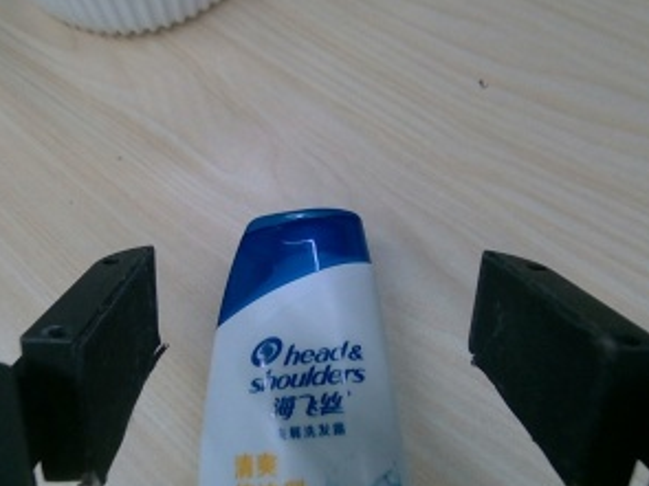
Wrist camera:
From where this photo was taken, how far away is the shampoo bottle @ (302, 363)? [cm]
13.8 centimeters

From where this photo was taken, how far away is pixel (414, 49)? [cm]
24.0 centimeters

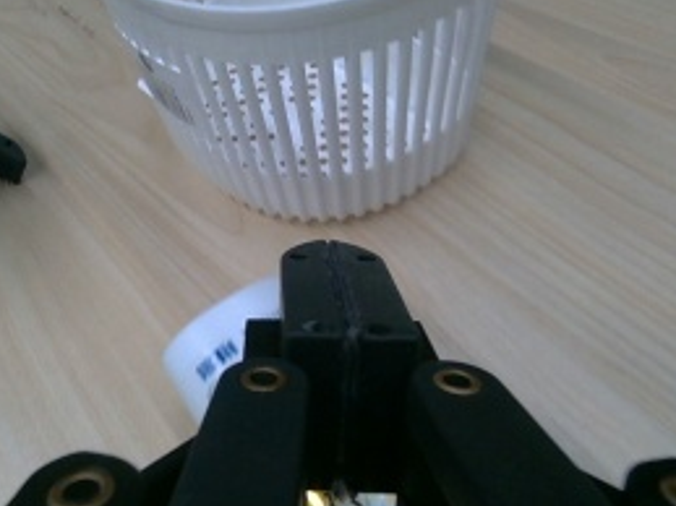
From where this photo was taken, how far away is pixel (418, 233)? [cm]
22.9 centimeters

From where this photo was taken, how far away is pixel (512, 157)? [cm]
24.8 centimeters

